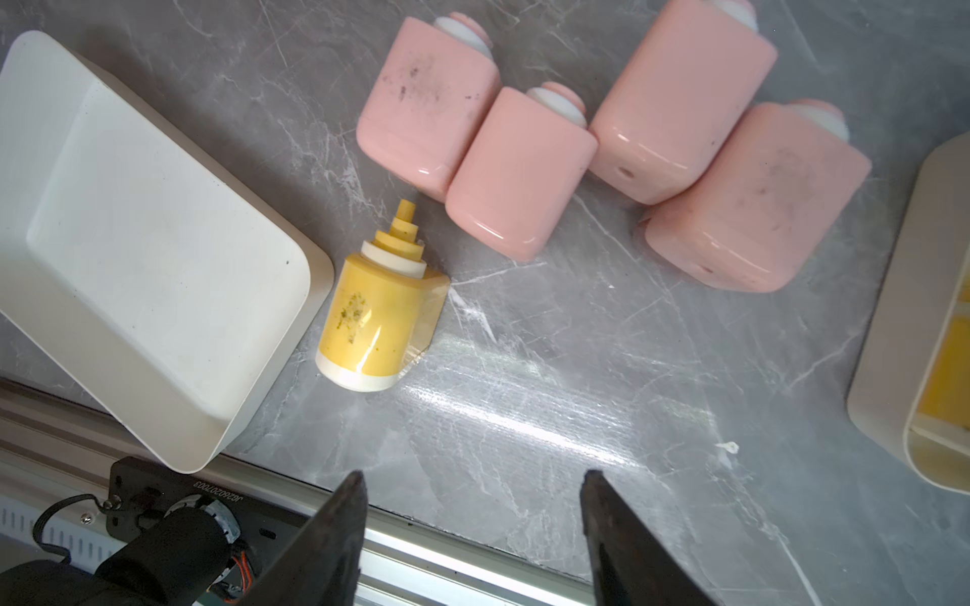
In the photo, does the yellow bottle-shaped plastic sharpener at pixel (x=389, y=293) appear to the left of the hand?
1. No
2. Yes
2. Yes
gripper cam: up or down to line up with the yellow bottle-shaped plastic sharpener at pixel (x=389, y=293)?
1. down
2. up
2. up
On which side, left or right, of the fingers is the white storage box at pixel (x=163, y=285)?
1. left
2. right
1. left
i need the depth for the white storage box at pixel (x=163, y=285)
1. 96 mm
2. 163 mm
3. 278 mm
3. 278 mm
Along the approach direction, how far is the yellow bottle-shaped plastic sharpener at pixel (x=389, y=293) past the fingertips?
1. 551 mm
2. 86 mm
3. 160 mm
4. 297 mm
2. 86 mm
